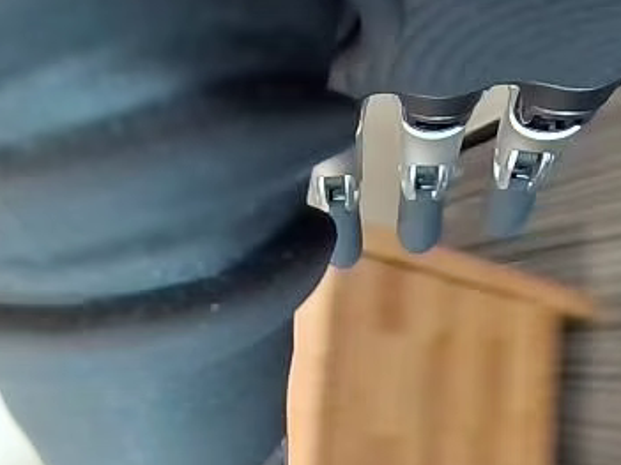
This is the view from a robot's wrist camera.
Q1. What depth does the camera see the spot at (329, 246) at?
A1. 75 mm.

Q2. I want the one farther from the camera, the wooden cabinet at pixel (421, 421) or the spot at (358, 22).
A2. The wooden cabinet at pixel (421, 421).

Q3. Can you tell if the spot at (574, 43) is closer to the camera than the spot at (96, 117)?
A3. No.

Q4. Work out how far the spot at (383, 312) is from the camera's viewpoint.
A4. 551 mm.

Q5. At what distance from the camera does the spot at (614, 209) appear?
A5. 697 mm.

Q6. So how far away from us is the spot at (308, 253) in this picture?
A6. 69 mm.

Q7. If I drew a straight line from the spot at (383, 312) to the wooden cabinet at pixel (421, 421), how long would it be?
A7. 130 mm.

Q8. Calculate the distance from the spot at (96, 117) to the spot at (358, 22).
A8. 32 mm.

